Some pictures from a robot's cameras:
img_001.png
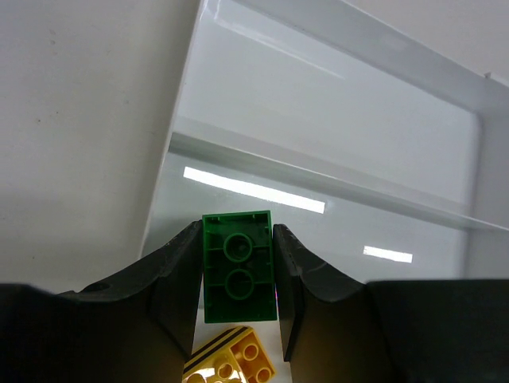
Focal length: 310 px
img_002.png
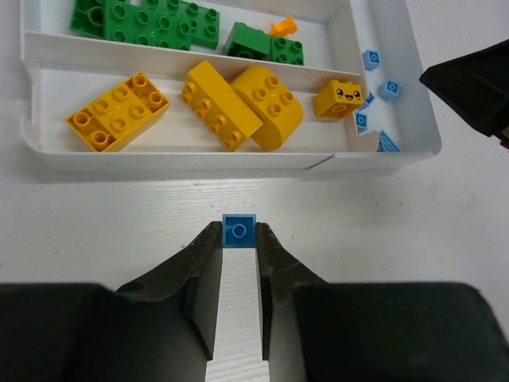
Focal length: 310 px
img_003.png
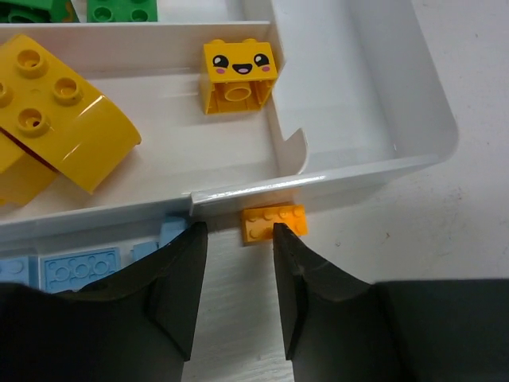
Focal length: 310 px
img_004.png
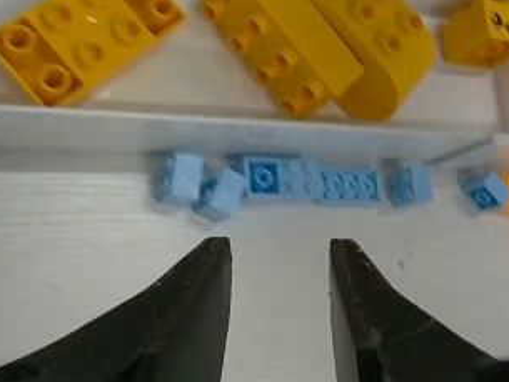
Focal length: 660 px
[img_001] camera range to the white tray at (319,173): 20.9 centimeters
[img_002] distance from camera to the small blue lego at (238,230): 14.8 centimeters
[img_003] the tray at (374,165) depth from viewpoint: 13.4 centimeters
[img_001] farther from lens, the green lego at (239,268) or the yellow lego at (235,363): the yellow lego
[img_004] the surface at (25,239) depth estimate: 21.9 centimeters
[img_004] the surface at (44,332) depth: 21.4 centimeters
